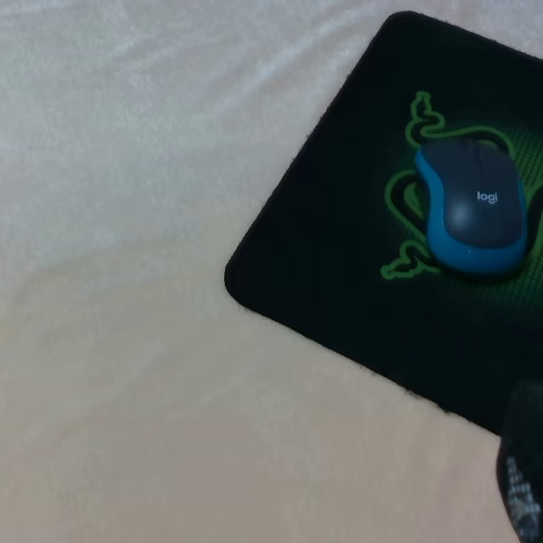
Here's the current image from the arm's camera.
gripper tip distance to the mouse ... 30cm
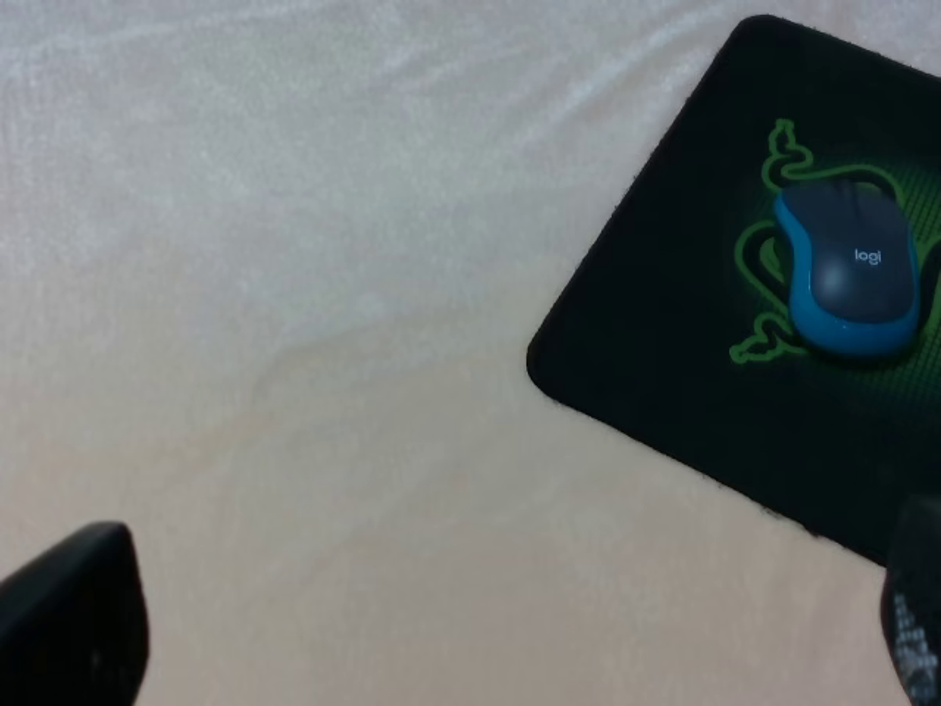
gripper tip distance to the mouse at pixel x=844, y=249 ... 30cm
